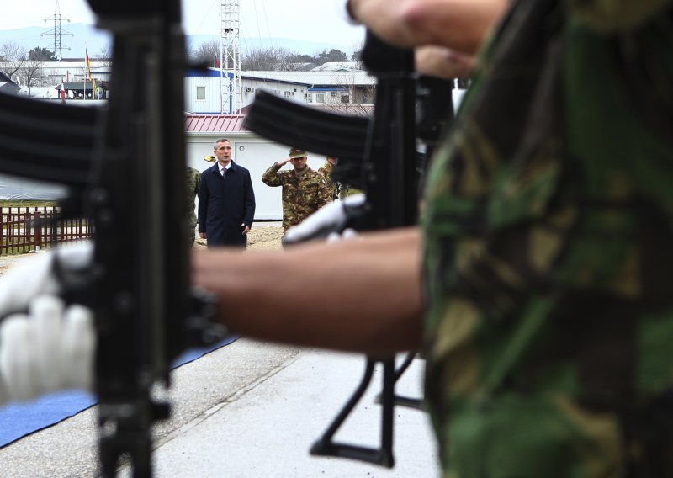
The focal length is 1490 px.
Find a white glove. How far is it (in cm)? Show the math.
Location: (325, 220)
Opposite edges: (285, 241), (364, 198)
Apparent size = sqrt((364 - 285)**2 + (241 - 198)**2) = 90 px
True size ~ 17.7 cm
Depth = focal length * true size / apparent size = 1490 * 17.7 / 90 = 293.0 cm
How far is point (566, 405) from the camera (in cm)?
208.3
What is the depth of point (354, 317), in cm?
226.5
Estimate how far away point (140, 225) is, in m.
2.289
